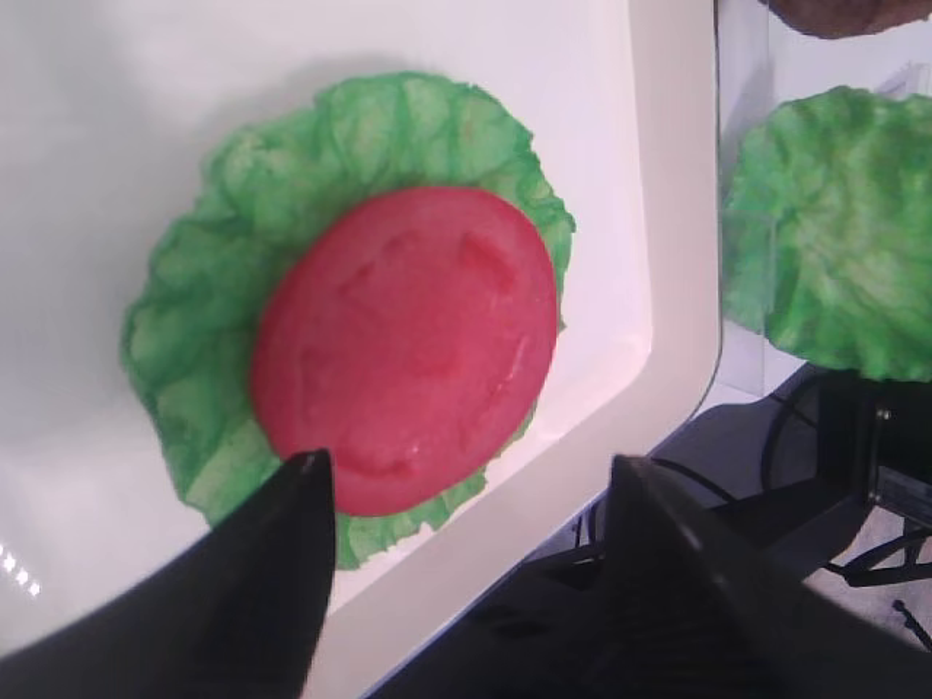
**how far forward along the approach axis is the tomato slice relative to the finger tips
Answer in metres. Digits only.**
0.047

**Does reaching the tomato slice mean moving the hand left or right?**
left

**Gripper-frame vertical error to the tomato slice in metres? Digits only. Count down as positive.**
-0.004

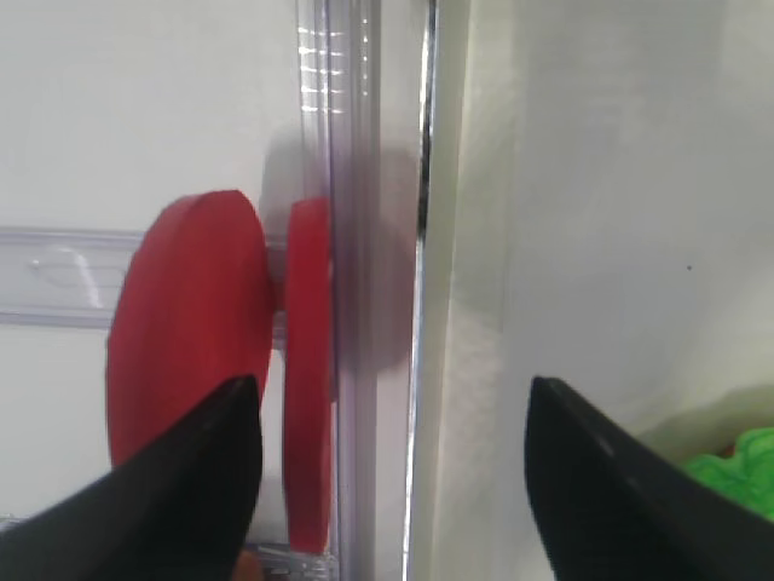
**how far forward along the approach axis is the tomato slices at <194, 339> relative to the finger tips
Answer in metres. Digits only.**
0.008

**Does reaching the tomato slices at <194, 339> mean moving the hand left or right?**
left

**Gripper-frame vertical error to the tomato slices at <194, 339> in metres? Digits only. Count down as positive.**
-0.010

